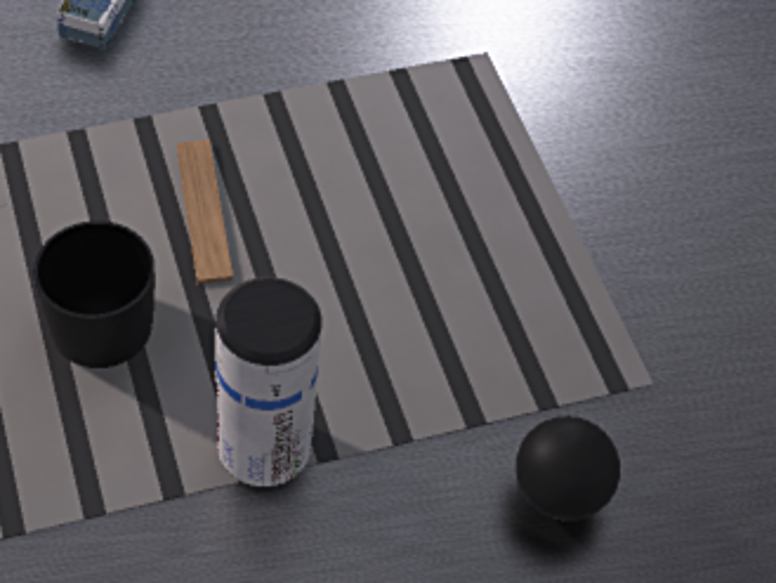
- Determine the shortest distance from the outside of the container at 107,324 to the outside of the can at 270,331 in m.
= 0.068
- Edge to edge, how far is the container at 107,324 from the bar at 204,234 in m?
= 0.033
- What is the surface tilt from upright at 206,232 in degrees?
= 90
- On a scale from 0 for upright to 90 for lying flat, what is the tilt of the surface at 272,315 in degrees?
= 90
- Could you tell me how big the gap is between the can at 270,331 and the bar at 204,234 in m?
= 0.093
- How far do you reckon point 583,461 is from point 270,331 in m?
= 0.188
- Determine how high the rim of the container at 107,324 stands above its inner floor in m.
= 0.051
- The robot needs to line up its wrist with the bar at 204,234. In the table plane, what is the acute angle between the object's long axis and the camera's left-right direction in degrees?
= 79
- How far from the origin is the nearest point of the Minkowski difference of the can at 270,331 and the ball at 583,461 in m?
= 0.113
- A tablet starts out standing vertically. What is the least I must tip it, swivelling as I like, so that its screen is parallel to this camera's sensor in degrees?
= 54
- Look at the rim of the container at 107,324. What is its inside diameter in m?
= 0.064
